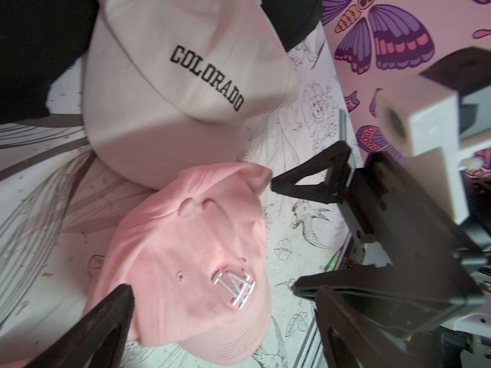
Question: In which direction and by how much should the end effector translate sideways to align with the pink cap near (187, 251) in cm? Roughly is fine.
Answer: 3 left

Question: Give the distance from the end effector fingertips to the white embroidered monogram near (240, 289). Report lengths in cm. Roughly is fine. Just the number.
Answer: 12

Question: If we only count the gripper's forward direction, how far is the pink cap near (187, 251) from the fingertips in cm? Roughly is fine. Just the number.
Answer: 7

